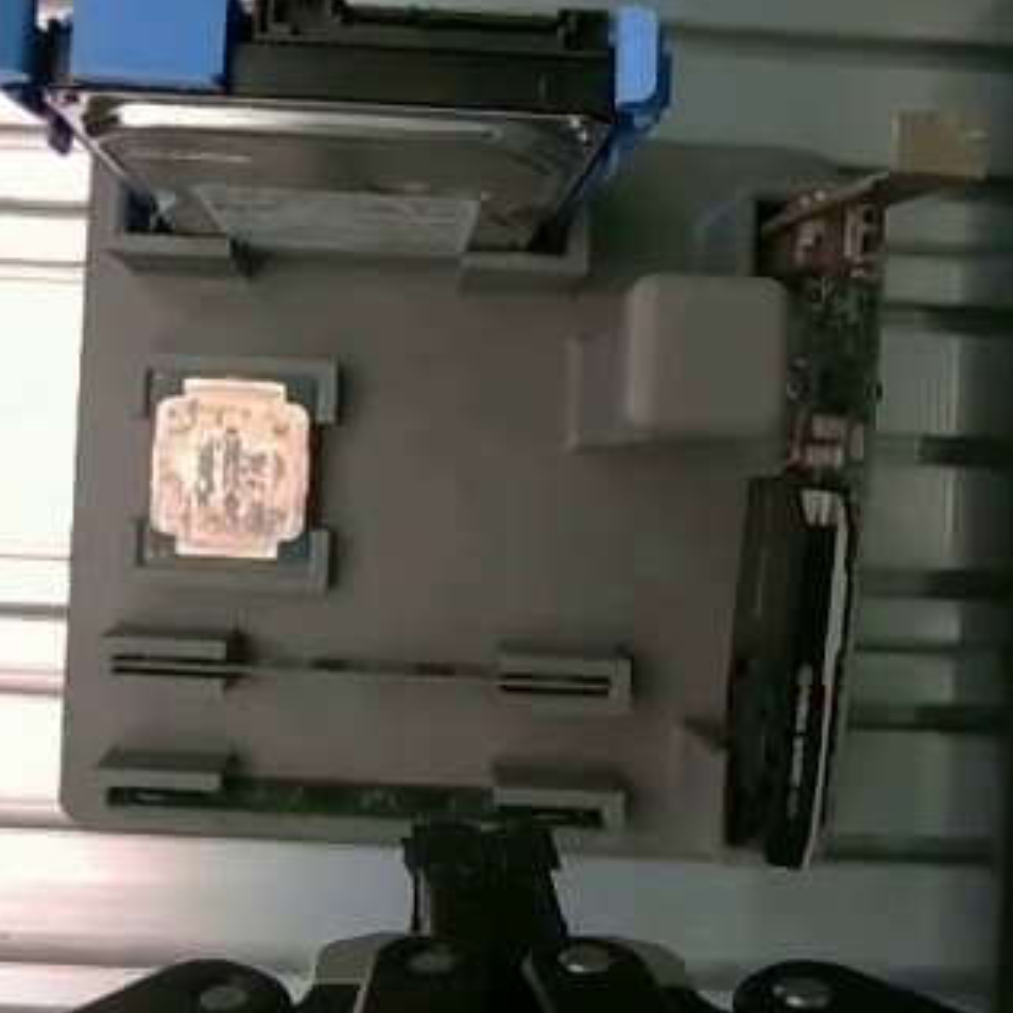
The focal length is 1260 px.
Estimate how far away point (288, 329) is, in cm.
36.2
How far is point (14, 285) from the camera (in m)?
0.370
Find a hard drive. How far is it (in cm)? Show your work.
Position in the image: (278, 125)
Edges: (2, 91), (628, 146)
Apparent size = √((628 − 2)² + (146 − 91)²) = 628 px
True size ≈ 11.3 cm
Distance from the camera = focal length × true size / apparent size = 1260 × 11.3 / 628 = 22.7 cm
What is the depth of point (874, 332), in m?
0.287
